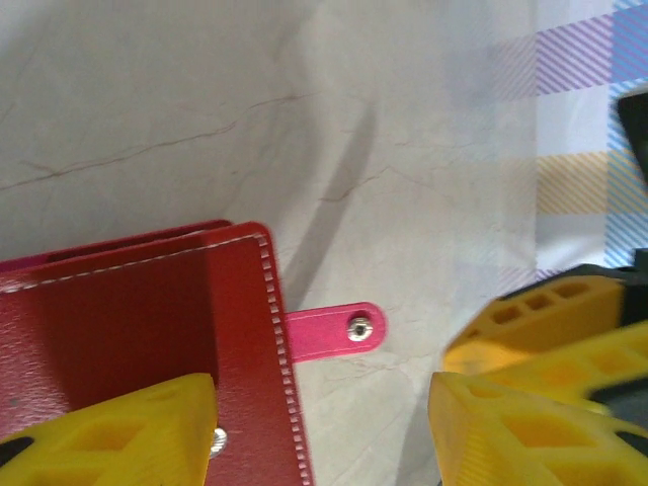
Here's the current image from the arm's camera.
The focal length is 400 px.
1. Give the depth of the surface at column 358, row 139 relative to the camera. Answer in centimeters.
20.5 centimeters.
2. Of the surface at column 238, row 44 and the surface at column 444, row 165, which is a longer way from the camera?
The surface at column 444, row 165.
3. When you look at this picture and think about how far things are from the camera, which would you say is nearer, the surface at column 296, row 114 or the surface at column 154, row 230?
The surface at column 154, row 230.
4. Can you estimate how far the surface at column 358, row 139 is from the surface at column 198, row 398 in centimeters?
15.7 centimeters.
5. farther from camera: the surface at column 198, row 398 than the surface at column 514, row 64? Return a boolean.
False
